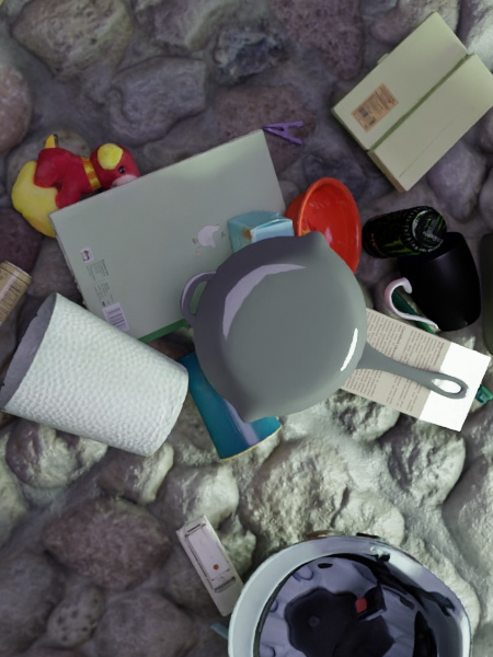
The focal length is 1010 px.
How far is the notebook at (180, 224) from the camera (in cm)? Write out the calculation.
Opposite edges: (76, 285), (284, 201)
Physical size ≈ 24.7 cm
Size in pixels = √((284 − 76)² + (285 − 201)²) = 224 px
Depth = focal length × physical size ÷ size in pixels = 1010 × 24.7 ÷ 224 = 111.4 cm
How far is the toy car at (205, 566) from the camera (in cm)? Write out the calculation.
Opposite edges: (186, 523), (233, 610)
Physical size ≈ 11.0 cm
Size in pixels = √((233 − 186)² + (610 − 523)²) = 99 px
Depth = focal length × physical size ÷ size in pixels = 1010 × 11.0 ÷ 99 = 112.2 cm
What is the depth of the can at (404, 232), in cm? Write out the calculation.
Opposite edges: (361, 242), (446, 225)
Physical size ≈ 9.9 cm
Size in pixels = √((446 − 361)² + (242 − 225)²) = 87 px
Depth = focal length × physical size ÷ size in pixels = 1010 × 9.9 ÷ 87 = 114.9 cm
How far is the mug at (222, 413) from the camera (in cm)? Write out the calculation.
Opposite edges: (192, 352), (243, 453)
Physical size ≈ 12.5 cm
Size in pixels = √((243 − 192)² + (453 − 352)²) = 113 px
Depth = focal length × physical size ÷ size in pixels = 1010 × 12.5 ÷ 113 = 111.7 cm
